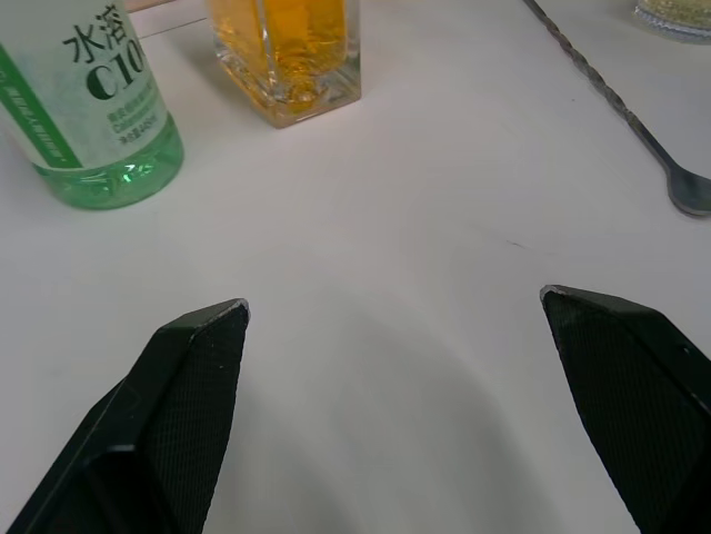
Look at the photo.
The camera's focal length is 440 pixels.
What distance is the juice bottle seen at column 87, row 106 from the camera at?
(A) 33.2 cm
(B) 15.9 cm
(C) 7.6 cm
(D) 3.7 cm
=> B
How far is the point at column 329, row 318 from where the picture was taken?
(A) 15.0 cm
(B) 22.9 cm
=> A
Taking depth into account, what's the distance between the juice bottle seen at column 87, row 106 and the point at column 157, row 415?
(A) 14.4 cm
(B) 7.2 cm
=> A
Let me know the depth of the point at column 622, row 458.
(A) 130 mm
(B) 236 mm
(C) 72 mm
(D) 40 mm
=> C
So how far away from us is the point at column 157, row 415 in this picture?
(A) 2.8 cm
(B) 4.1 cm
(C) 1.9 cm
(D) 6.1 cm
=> D
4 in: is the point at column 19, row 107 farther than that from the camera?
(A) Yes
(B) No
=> A
